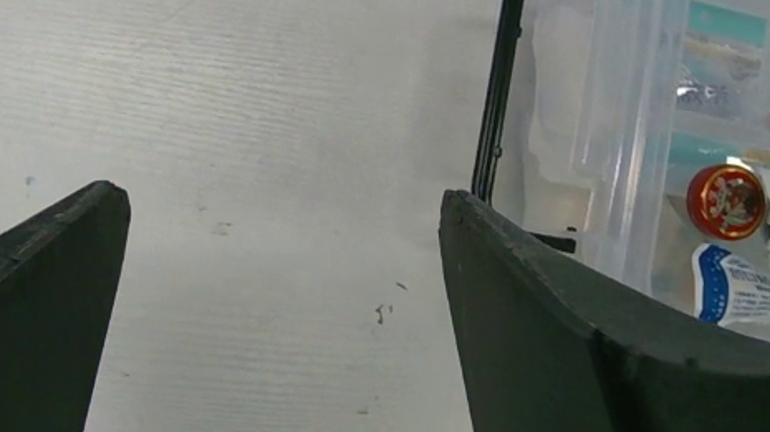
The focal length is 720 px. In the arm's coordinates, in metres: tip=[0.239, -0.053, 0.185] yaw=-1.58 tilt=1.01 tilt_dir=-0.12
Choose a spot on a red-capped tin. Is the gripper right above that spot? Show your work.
Red-capped tin: pixel (724, 189)
Where the gripper would land: (226, 201)
Error right in the image ≈ 0.160 m
Error up in the image ≈ 0.004 m
Image right, in the arm's axes = (cos(yaw), sin(yaw)) = (cos(-1.58), sin(-1.58)) = (-0.009, -1.000)
Image up, in the arm's axes = (-sin(yaw), cos(yaw)) = (1.000, -0.009)
Move = error right · image right + error up · image up = 0.160 · (-0.009, -1.000) + 0.004 · (1.000, -0.009) = (0.003, -0.160) m
New position = tip + move = (0.239, -0.053) + (0.003, -0.160) = (0.242, -0.213) m
Distance to move = √(0.003² + (-0.160)²) = 0.160 m
Lined up (within 0.02 m)? 0.160 ≥ 0.02, so no
